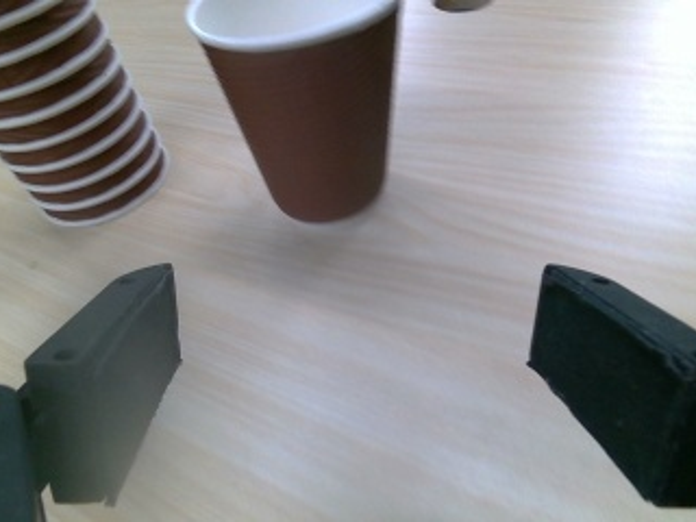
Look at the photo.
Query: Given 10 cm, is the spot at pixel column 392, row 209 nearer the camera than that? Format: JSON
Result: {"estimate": false}
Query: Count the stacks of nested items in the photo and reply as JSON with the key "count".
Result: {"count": 1}
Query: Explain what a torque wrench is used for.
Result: A torque wrench is used to tighten a bolt or nut to a specific torque.
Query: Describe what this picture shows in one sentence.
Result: A brown paper cup with a white rim stands near a stack of similar cups on a pale wooden surface, with two dark gripper fingers in the foreground.
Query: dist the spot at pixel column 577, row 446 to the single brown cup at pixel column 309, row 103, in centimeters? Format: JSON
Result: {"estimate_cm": 16.1}
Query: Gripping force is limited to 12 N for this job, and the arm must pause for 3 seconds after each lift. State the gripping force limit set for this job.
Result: The gripping force limit is 12 N.
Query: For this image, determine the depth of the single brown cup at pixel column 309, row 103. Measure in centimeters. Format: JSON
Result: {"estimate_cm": 18.8}
